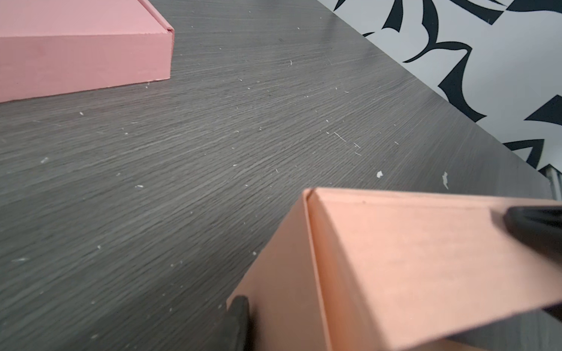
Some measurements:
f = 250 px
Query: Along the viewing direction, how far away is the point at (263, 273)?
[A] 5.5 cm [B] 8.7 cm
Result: B
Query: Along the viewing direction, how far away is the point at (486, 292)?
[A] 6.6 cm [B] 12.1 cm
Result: A
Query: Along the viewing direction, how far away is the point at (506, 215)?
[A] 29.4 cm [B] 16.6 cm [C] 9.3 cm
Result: C
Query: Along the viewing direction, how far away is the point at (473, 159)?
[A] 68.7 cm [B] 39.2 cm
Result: B
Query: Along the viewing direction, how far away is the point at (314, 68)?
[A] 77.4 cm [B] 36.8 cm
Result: B
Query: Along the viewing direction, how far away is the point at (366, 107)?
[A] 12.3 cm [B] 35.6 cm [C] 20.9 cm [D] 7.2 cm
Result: B
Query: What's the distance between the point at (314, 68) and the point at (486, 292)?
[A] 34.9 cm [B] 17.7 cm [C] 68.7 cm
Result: A
